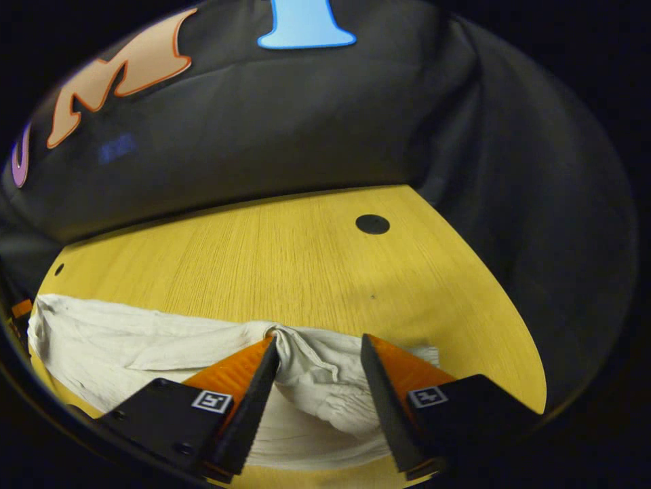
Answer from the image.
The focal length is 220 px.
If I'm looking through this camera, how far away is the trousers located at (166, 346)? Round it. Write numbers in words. sixteen centimetres
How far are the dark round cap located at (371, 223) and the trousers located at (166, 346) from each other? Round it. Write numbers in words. thirty-five centimetres
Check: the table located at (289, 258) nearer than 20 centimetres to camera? no
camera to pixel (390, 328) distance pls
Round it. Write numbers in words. twenty centimetres
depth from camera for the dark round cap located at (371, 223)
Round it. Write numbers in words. thirty-five centimetres
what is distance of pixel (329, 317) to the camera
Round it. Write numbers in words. twenty-two centimetres
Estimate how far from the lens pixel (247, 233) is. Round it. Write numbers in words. thirty-two centimetres
